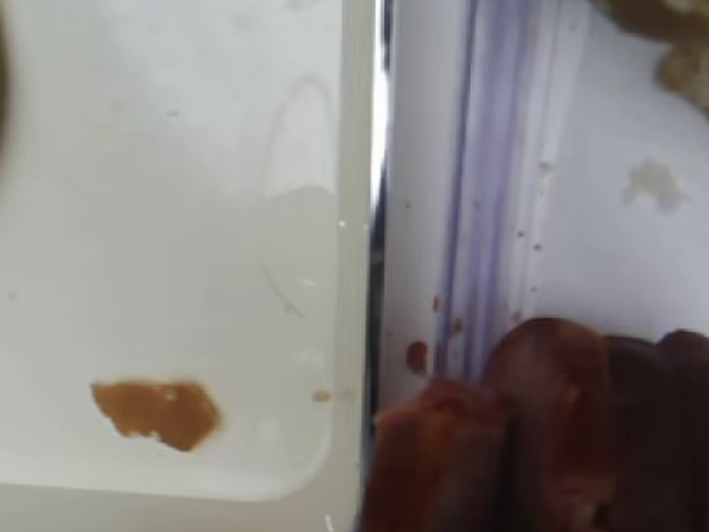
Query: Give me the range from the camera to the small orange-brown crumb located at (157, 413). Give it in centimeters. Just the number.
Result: 17.9
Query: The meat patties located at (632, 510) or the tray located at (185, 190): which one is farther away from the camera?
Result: tray
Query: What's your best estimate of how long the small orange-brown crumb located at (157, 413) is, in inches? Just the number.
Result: 1.0
